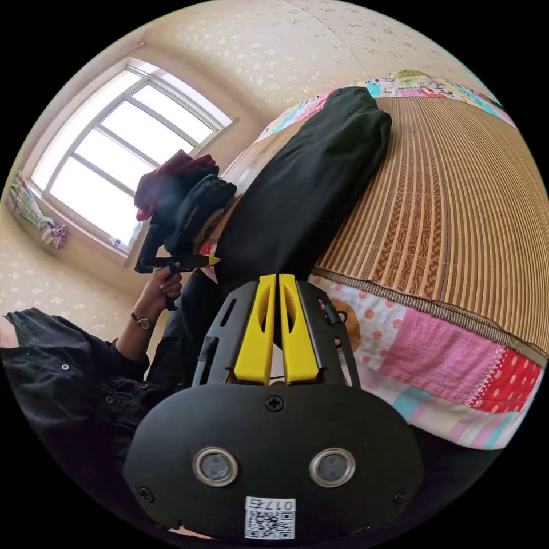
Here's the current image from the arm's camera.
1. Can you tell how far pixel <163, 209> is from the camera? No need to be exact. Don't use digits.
Fifty-one centimetres
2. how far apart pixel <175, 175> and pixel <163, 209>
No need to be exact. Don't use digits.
Fourteen centimetres
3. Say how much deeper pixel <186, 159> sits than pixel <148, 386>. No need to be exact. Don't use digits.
Twenty-one centimetres
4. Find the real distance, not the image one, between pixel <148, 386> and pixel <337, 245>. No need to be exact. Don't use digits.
Fifty-one centimetres
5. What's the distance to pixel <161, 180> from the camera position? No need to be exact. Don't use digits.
Forty-five centimetres
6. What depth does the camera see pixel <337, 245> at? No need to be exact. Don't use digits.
Twenty-two centimetres
